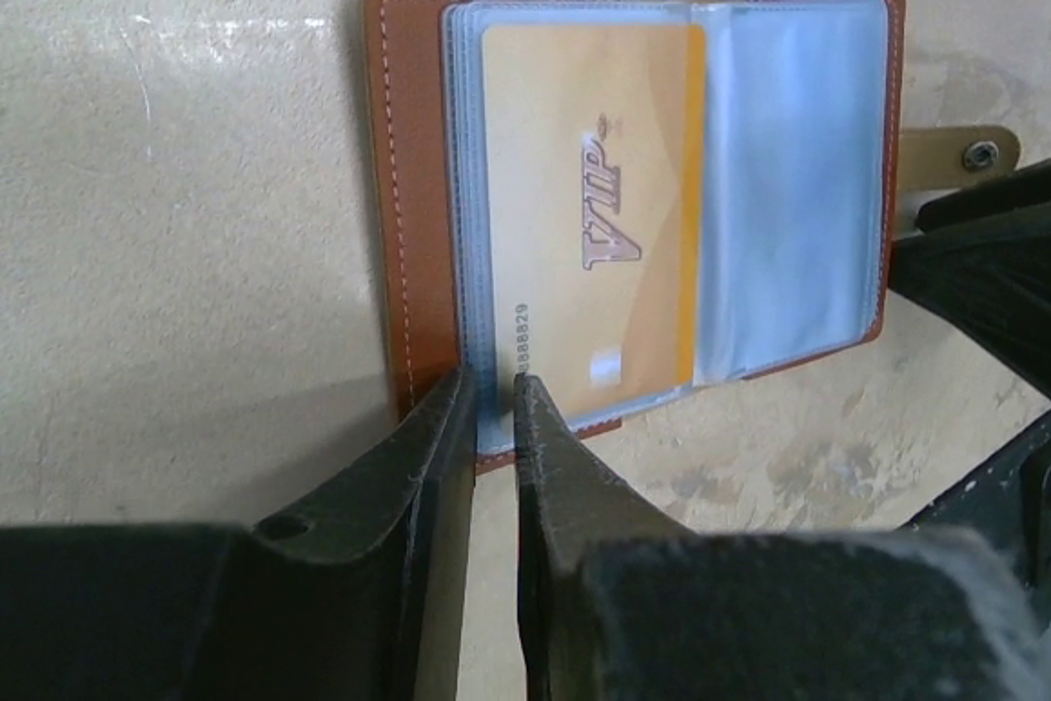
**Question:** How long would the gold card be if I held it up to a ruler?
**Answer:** It measures roughly 0.084 m.

